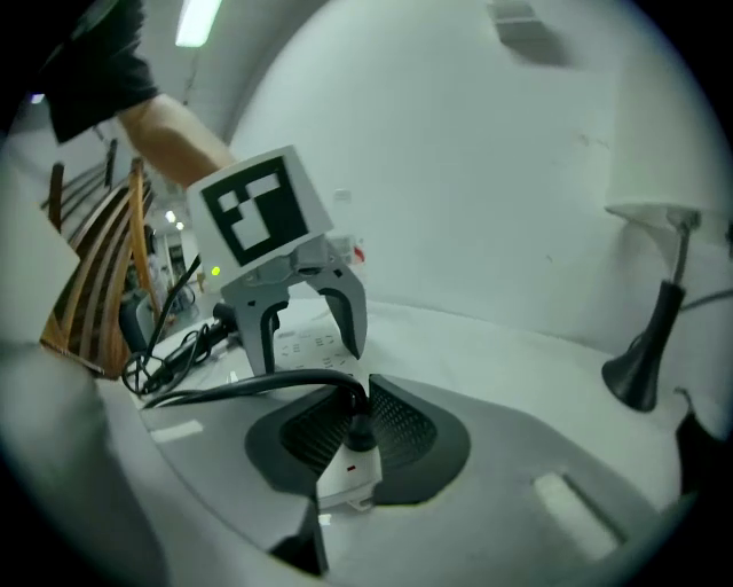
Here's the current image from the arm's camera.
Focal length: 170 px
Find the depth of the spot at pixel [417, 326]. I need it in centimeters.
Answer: Estimated at 28.4 cm.
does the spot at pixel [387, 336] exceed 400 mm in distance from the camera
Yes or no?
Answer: no
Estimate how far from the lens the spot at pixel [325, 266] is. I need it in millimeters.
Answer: 160 mm, roughly.
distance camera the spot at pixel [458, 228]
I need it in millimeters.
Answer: It's 264 mm away.
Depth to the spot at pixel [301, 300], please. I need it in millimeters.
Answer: Roughly 431 mm from the viewpoint.
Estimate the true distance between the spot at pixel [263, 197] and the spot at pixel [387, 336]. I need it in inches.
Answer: Around 9.3 in, point to point.
